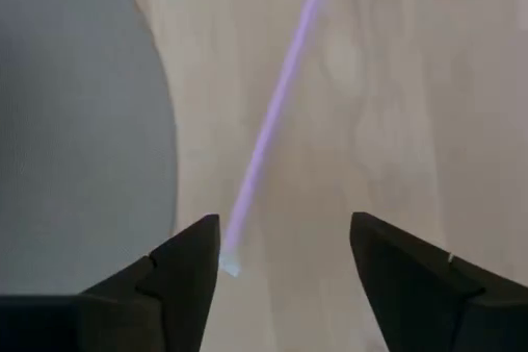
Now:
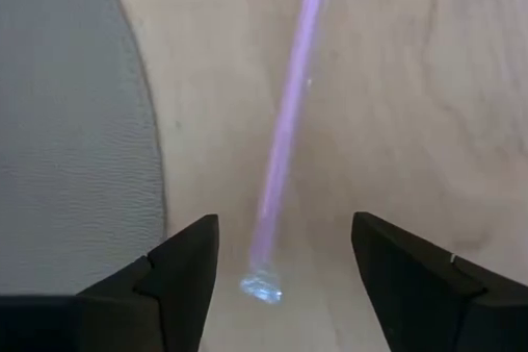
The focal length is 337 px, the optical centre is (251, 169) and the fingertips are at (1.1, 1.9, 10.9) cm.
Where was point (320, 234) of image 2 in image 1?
[273, 229]
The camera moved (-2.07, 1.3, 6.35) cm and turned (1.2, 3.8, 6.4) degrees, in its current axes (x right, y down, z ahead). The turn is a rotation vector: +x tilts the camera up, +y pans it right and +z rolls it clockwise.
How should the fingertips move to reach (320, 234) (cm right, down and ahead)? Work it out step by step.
Match in image 1: (273, 229)
Lens distortion: small
Without the rotation = (273, 229) rotated by (-1.2, -3.8, -6.4) degrees = (258, 235)
Disparity in x = 258 − 320 = -62 px
Pixels from centre = 258 − 251 = 7 px
Depth = (focal length × move right − pixels from centre × move ahead) / disparity = (337 × (-2.07) − 7 × 6.35) / (-62) = (-697.59 − 44.45) / (-62) = -742.04 / (-62) = 12.0 cm
Right of the camera = (x − centre x) × depth / focal length = (320 − 251) × 12.0 / 337 = 2.5 cm
Down from the camera = (y − centre y) × depth / focal length = (234 − 169) × 12.0 / 337 = 2.3 cm
From the fingertips = (right, down, depth) − fingertips = (2.5, 2.3, 12.0) − (1.1, 1.9, 10.9) = (1.4, 0.4, 1.1) cm
Between the fingers? maybe
